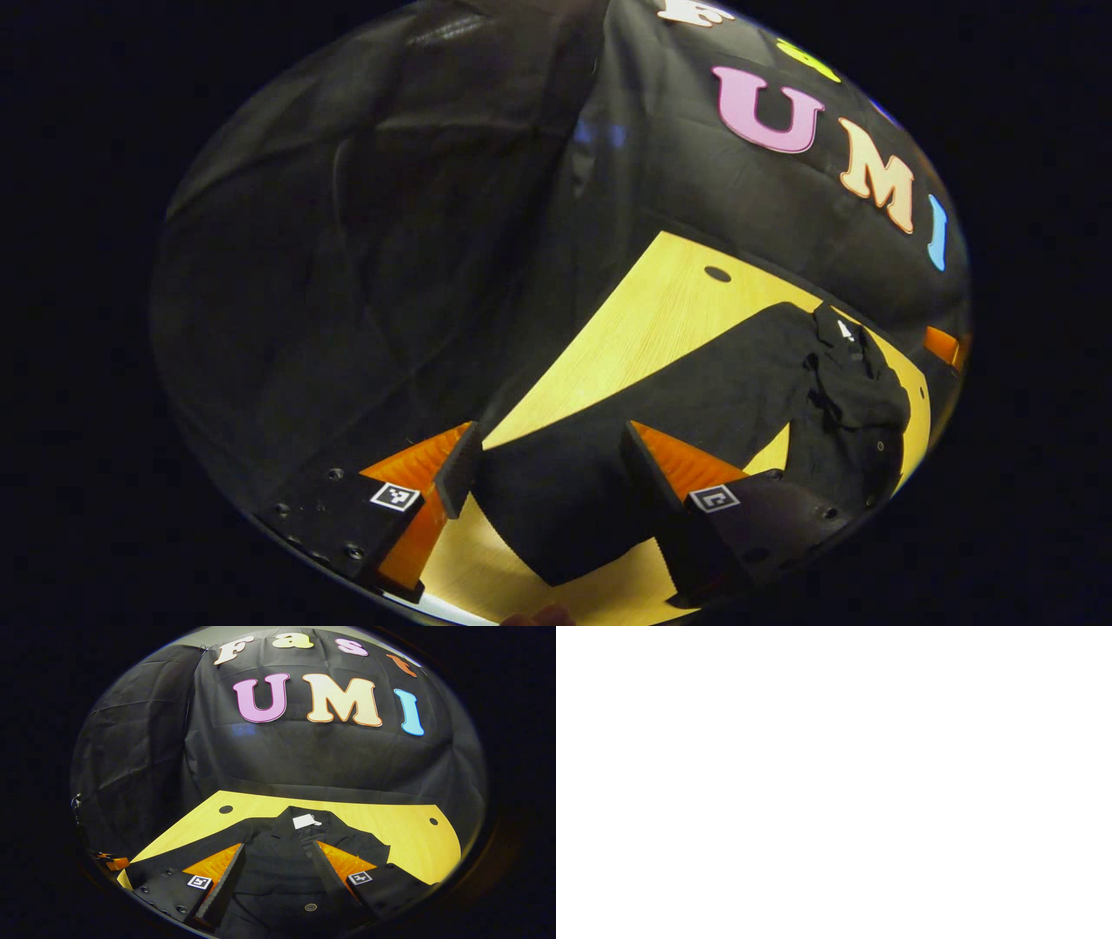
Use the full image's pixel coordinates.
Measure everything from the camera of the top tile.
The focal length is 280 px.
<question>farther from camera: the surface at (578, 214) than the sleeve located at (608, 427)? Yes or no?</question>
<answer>yes</answer>
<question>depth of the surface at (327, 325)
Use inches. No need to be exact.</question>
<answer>9 in</answer>
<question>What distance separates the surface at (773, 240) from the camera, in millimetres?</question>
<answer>556 mm</answer>
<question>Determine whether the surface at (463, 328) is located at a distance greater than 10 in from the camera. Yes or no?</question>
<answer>yes</answer>
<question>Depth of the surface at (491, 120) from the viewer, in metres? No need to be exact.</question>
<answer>0.31 m</answer>
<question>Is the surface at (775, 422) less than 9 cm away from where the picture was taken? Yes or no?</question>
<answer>no</answer>
